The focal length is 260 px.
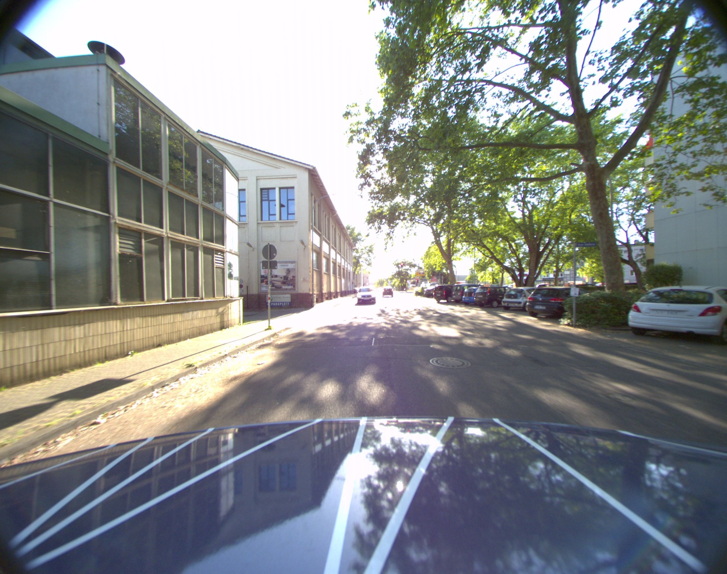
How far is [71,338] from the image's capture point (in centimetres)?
462

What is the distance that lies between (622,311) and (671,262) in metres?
18.0

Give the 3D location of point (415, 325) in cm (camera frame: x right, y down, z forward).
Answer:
(231, 164, 1165)

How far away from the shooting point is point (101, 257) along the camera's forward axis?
530 cm

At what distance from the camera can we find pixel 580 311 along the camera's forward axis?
9454 millimetres

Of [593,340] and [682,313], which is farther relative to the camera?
[593,340]

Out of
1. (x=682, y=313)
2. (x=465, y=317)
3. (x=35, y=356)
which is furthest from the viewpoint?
(x=465, y=317)

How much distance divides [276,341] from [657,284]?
26936mm

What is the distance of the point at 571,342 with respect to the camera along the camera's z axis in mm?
8480

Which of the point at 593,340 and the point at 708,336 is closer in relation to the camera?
the point at 708,336

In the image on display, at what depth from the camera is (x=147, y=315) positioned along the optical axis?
243 inches

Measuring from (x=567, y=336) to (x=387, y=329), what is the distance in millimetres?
6473

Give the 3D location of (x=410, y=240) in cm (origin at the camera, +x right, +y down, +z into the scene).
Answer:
(648, -700, 3648)

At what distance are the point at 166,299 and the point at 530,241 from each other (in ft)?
130

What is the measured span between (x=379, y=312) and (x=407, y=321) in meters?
4.55

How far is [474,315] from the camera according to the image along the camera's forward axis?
16.4 m

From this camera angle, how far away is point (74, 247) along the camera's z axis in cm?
544

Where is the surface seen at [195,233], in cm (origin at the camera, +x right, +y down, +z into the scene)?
(-532, -176, 800)

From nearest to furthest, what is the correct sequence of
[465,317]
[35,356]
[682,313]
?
[35,356] < [682,313] < [465,317]

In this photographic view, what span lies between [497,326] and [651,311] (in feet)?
17.1

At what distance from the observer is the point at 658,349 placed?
7.10m

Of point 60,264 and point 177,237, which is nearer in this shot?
point 60,264

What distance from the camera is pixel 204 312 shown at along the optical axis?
27.1 ft
